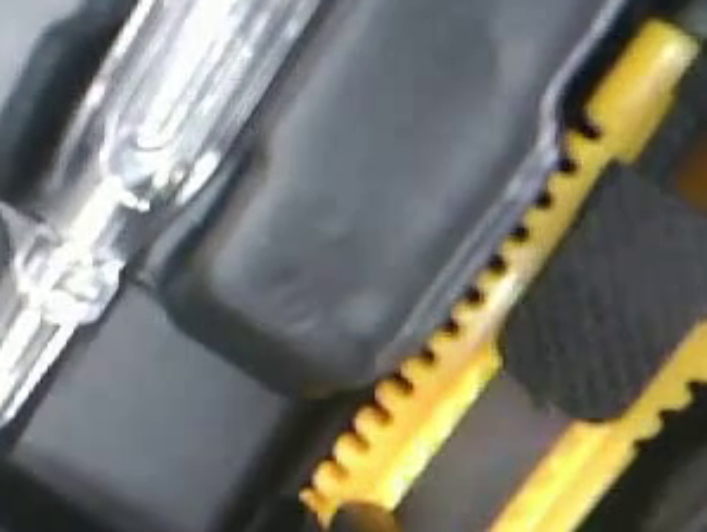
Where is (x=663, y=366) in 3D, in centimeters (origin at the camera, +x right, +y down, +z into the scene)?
(3.0, 1.0, 11.4)

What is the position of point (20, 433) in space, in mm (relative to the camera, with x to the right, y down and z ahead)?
(-38, 19, 133)

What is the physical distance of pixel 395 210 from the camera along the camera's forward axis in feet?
0.351

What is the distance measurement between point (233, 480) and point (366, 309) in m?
0.034

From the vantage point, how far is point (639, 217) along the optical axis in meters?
0.111

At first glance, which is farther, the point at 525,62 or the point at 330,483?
the point at 330,483

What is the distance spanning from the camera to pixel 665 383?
116mm

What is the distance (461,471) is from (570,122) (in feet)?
0.124

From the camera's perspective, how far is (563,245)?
0.112 meters

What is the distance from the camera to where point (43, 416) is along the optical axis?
5.21 inches

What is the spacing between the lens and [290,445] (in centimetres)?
13.1

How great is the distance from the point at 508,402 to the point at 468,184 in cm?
2.5

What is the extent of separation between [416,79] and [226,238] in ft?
0.076

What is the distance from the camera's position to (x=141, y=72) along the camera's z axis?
4.18 inches

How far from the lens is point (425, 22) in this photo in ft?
0.334

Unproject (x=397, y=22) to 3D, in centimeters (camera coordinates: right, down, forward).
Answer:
(0.4, -2.1, 10.2)

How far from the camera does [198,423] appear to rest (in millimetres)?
131

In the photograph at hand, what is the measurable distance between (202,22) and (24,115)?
0.062 feet

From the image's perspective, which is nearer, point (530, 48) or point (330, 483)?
point (530, 48)
